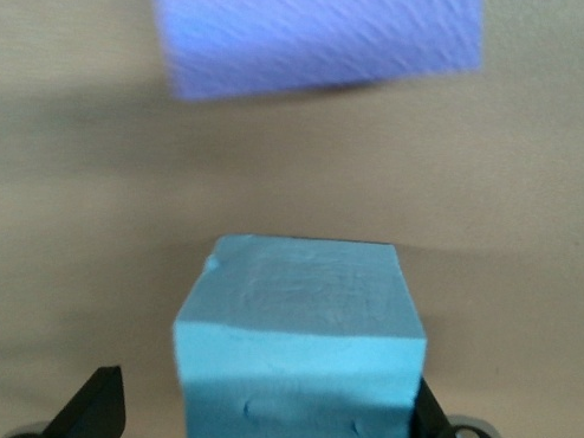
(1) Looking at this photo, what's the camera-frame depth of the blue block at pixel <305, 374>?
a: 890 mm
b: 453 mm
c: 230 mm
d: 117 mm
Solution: d
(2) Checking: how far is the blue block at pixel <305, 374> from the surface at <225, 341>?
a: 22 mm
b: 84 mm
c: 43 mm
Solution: a
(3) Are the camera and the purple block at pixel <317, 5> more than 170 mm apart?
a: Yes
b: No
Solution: b
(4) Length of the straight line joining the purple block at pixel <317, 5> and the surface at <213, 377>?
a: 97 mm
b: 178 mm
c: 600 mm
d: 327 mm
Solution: a
